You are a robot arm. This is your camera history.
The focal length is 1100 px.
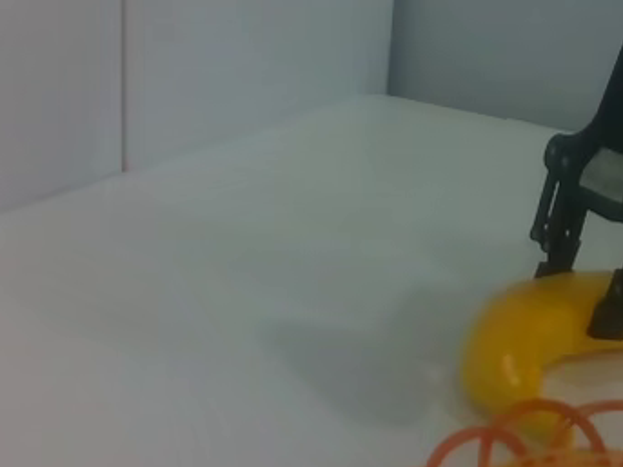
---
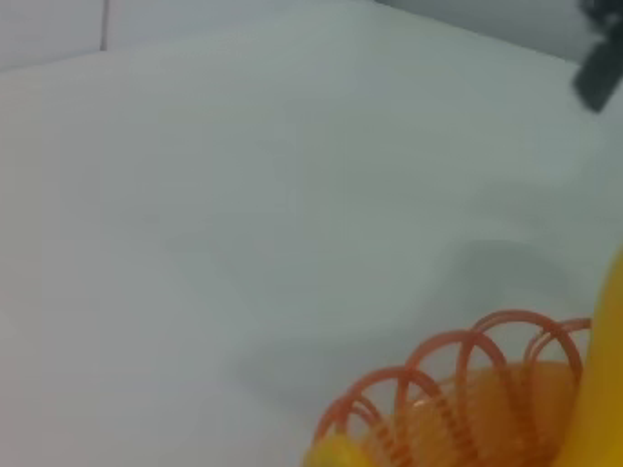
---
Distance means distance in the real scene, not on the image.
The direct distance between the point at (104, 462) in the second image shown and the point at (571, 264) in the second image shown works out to 10.9 inches.
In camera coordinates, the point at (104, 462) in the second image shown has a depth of 13.5 inches.
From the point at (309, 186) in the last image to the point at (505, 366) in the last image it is 9.5 inches.
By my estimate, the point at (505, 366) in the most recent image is 13.6 inches from the camera.
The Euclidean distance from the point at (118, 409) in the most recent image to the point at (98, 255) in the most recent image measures 4.3 inches.
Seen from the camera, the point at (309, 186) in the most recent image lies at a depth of 22.4 inches.
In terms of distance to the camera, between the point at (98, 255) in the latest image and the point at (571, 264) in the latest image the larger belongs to the point at (571, 264) in the latest image.
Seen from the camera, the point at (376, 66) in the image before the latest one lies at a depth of 39.6 inches.
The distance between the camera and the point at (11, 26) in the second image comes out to 24.8 inches.
